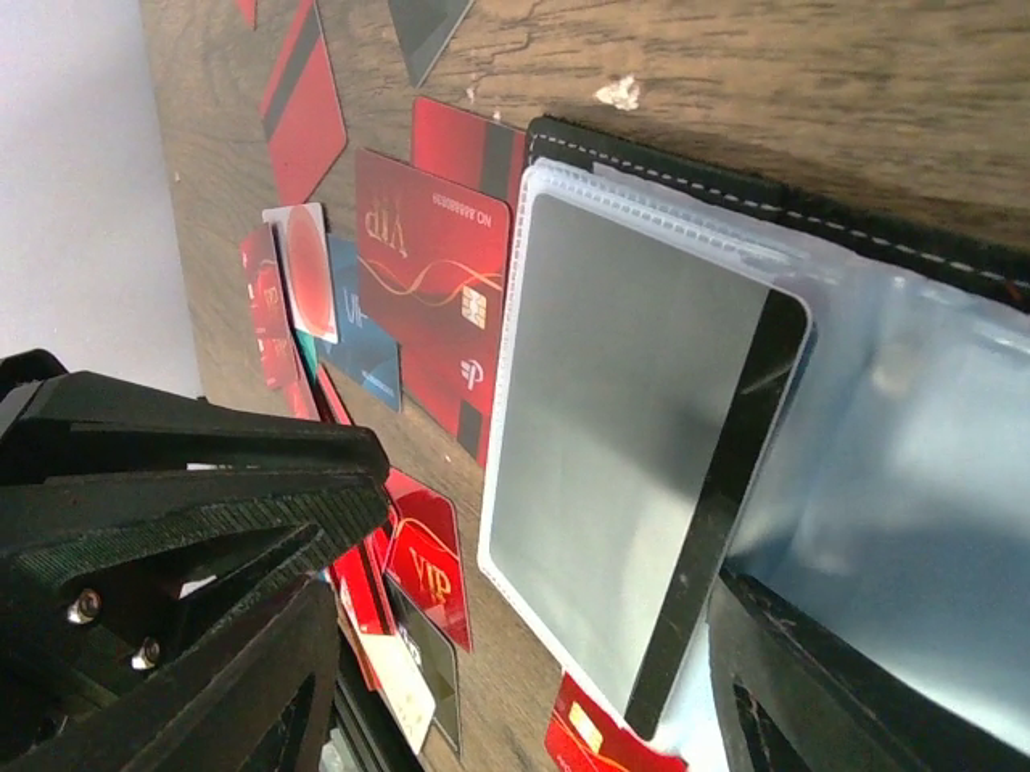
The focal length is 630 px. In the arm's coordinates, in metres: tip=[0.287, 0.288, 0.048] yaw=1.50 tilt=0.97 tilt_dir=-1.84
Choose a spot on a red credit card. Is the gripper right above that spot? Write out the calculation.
Red credit card: pixel (459, 145)
Going straight down, the gripper lands at: (621, 570)
Error right in the image ≈ -0.071 m
Error up in the image ≈ 0.074 m
Image right, in the arm's axes = (cos(yaw), sin(yaw)) = (cos(1.50), sin(1.50)) = (0.071, 0.997)
Image up, in the arm's axes = (-sin(yaw), cos(yaw)) = (-0.997, 0.071)
Move = error right × image right + error up × image up = -0.071 × (0.071, 0.997) + 0.074 × (-0.997, 0.071) = (-0.079, -0.066) m
Goal = tip + move = (0.287, 0.288) + (-0.079, -0.066) = (0.208, 0.222) m
Length of the move = √((-0.079)² + (-0.066)²) = 0.103 m
Lined up (within 0.02 m)? 0.103 ≥ 0.02, so no
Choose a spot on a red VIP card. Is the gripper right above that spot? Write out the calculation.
Red VIP card: pixel (301, 116)
Going straight down, the gripper lands at: (621, 570)
Error right in the image ≈ -0.185 m
Error up in the image ≈ 0.093 m
Image right, in the arm's axes = (cos(yaw), sin(yaw)) = (cos(1.50), sin(1.50)) = (0.071, 0.997)
Image up, in the arm's axes = (-sin(yaw), cos(yaw)) = (-0.997, 0.071)
Move = error right × image right + error up × image up = -0.185 × (0.071, 0.997) + 0.093 × (-0.997, 0.071) = (-0.106, -0.178) m
Goal = tip + move = (0.287, 0.288) + (-0.106, -0.178) = (0.181, 0.110) m
Length of the move = √((-0.106)² + (-0.178)²) = 0.207 m
Lined up (within 0.02 m)? 0.207 ≥ 0.02, so no
